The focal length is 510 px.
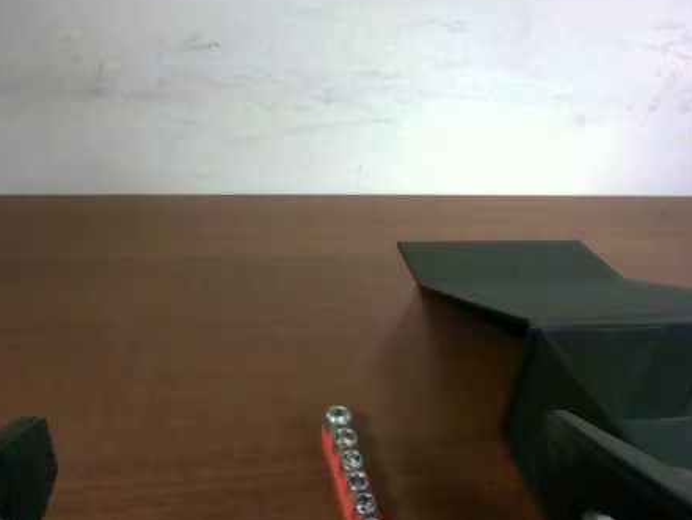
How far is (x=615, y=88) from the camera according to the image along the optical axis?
0.640m

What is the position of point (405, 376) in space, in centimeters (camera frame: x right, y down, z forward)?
(4.2, 8.4, 37.5)

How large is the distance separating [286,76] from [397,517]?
0.459 meters

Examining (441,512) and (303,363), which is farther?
(303,363)

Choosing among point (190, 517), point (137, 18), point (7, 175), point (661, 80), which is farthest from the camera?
point (661, 80)

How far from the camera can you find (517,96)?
0.624 meters

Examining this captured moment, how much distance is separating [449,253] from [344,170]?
178 millimetres

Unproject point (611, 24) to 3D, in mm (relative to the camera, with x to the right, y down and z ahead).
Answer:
(297, -266, 599)

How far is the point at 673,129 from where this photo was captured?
0.683m

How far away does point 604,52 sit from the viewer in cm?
61.5

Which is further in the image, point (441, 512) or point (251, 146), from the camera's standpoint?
point (251, 146)

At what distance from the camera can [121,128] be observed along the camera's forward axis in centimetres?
56.0

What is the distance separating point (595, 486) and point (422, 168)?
1.944 ft

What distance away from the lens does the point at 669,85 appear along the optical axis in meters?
0.650

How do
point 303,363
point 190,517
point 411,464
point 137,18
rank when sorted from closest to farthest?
1. point 190,517
2. point 411,464
3. point 303,363
4. point 137,18

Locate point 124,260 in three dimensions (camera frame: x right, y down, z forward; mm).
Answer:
(-214, 0, 475)

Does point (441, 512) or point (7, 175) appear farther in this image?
point (7, 175)

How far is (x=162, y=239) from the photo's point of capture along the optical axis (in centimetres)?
51.6

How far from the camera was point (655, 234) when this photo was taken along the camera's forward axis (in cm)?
62.6

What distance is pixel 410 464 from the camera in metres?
0.307

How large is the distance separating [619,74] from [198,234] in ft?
1.728

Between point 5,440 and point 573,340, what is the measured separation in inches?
11.55

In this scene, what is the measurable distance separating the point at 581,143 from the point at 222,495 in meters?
0.605
